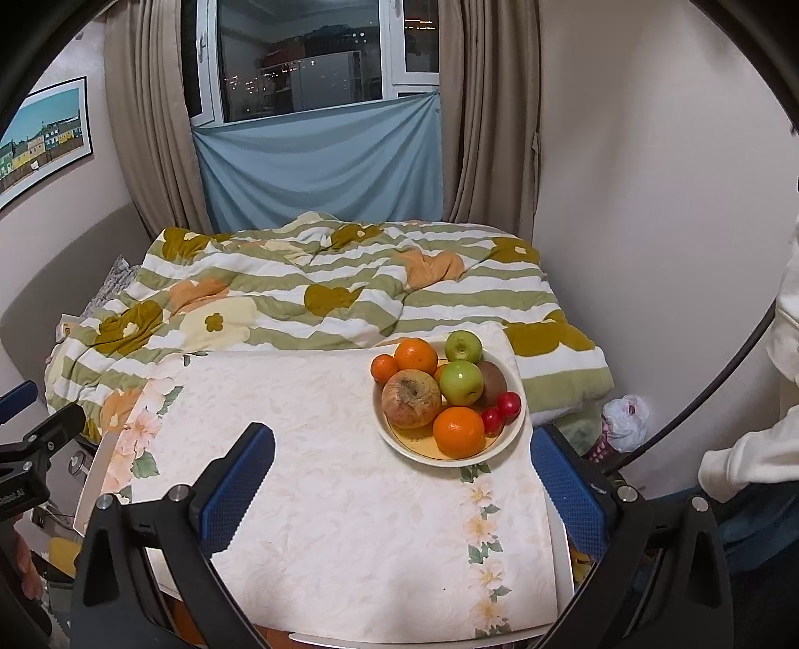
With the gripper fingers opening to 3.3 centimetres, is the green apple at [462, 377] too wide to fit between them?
Yes
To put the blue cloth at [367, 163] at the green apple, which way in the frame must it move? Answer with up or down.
Down
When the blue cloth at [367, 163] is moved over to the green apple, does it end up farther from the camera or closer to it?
Closer
